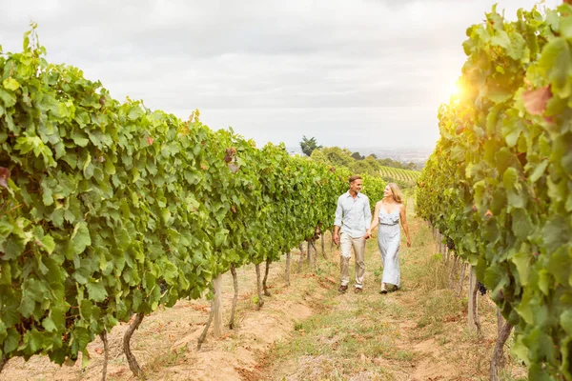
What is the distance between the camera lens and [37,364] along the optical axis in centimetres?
660

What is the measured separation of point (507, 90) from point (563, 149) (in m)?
1.32

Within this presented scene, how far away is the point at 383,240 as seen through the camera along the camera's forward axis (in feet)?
33.7

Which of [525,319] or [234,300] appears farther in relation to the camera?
[234,300]

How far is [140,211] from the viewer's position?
14.8ft

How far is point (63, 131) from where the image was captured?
11.2ft

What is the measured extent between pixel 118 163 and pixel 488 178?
283 cm

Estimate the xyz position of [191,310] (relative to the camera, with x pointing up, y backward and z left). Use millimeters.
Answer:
(-2041, -9195, 1618)

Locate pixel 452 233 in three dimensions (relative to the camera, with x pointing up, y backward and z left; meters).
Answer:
(-0.62, -7.68, -2.37)

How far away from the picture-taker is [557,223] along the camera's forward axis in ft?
6.47

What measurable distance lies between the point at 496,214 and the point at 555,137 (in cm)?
110

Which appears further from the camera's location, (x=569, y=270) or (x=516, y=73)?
(x=516, y=73)

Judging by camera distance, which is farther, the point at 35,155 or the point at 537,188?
the point at 35,155

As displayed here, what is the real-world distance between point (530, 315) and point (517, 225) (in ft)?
1.47

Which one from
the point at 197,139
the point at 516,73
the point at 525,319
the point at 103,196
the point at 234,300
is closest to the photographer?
the point at 525,319

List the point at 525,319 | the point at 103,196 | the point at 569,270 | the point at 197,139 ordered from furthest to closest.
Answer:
the point at 197,139, the point at 103,196, the point at 525,319, the point at 569,270

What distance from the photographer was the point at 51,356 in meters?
3.53

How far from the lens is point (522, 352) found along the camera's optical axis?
7.86ft

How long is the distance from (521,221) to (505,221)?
431 mm

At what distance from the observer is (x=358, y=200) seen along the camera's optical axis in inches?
407

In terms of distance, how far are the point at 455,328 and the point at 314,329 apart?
6.72ft

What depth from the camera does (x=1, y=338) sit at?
9.87ft

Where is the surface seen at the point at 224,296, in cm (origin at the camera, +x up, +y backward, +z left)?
(-202, -1023, 117)
